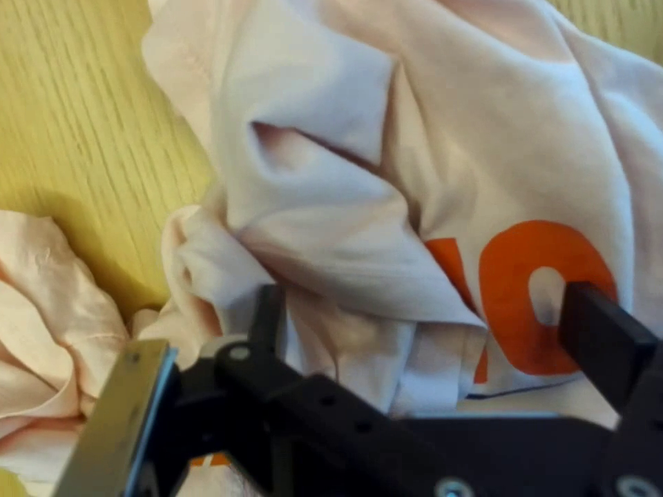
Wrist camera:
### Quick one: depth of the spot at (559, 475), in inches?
3.3 inches

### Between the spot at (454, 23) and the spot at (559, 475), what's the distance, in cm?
13.3 centimeters

